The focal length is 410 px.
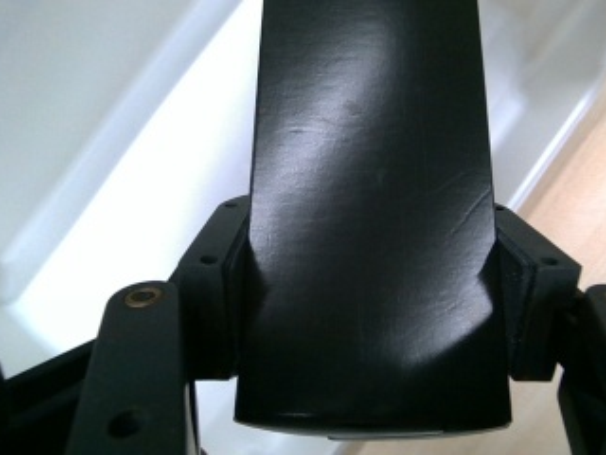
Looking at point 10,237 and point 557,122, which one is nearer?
point 557,122

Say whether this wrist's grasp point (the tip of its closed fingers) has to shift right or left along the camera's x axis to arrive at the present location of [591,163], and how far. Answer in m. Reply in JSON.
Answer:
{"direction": "right", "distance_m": 0.117}

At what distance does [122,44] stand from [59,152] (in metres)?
0.066

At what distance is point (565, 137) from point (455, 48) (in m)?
0.095

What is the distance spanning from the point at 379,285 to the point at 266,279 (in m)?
0.025

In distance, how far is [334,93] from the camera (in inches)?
3.94

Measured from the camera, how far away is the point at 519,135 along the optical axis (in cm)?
18.0

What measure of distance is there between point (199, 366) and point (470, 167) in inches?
2.90

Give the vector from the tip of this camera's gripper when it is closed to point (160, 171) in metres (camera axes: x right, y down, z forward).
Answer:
(-0.094, -0.032, 0.117)

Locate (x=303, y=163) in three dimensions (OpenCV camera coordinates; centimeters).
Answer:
(0.0, -1.5, 9.7)

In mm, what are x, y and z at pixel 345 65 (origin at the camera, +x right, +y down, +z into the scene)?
(11, -40, 102)

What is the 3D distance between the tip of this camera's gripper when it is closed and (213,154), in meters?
0.135

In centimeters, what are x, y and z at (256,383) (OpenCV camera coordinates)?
(-0.9, 3.2, 8.6)

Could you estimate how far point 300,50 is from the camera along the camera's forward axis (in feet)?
0.344

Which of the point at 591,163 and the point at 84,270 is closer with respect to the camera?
the point at 591,163

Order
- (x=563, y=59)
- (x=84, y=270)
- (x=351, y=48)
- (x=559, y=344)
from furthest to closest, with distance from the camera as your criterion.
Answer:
(x=84, y=270) > (x=563, y=59) > (x=351, y=48) > (x=559, y=344)

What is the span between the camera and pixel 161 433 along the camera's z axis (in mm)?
49

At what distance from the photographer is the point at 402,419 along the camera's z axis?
82 millimetres

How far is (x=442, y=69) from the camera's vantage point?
9.9cm

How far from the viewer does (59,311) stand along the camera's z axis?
22.9 cm

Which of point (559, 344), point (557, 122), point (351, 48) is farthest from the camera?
point (557, 122)

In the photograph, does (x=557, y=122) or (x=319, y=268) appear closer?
(x=319, y=268)

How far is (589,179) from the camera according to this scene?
7.11 inches

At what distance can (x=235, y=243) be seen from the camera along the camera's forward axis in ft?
0.289

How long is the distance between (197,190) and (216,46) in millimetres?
81

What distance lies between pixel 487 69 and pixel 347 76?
132 millimetres

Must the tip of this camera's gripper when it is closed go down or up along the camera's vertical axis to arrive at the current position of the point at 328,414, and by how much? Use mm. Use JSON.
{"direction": "down", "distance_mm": 36}
